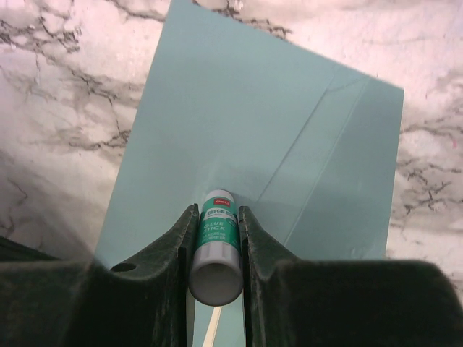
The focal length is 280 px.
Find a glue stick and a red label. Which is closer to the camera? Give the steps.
Glue stick: at (215, 275), depth ~ 9.9 cm
Red label: at (218, 202), depth ~ 14.4 cm
Comparison: 9.9 < 14.4
Closer to the camera: glue stick
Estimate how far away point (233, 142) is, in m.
0.162
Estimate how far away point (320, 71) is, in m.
0.148
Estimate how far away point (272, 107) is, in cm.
15.5
